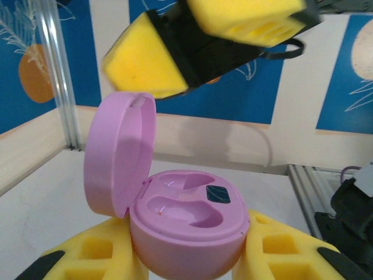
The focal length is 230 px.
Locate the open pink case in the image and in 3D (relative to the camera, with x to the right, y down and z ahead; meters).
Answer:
(187, 227), at (0.000, 0.024, 0.061)

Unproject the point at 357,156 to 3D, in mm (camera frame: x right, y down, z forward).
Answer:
(500, 52, 663)

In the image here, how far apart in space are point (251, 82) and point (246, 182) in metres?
0.274

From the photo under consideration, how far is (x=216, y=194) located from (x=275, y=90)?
0.606 meters

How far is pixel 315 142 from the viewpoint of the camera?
0.666 m

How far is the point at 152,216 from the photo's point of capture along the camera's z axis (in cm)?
6.6

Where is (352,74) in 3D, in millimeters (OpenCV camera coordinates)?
(418, -162, 572)

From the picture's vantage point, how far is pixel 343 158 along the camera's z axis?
0.673 m

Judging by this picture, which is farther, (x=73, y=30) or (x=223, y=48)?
(x=73, y=30)

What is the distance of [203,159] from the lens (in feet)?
2.489

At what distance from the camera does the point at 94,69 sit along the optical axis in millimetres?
693

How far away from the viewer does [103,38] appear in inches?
25.49

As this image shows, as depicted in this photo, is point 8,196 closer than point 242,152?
Yes

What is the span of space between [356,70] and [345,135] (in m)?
0.179

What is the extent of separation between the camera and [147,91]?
0.439 ft

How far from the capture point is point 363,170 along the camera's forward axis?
36.4 cm

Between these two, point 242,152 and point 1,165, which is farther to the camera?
point 242,152

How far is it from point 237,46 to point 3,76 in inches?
24.49
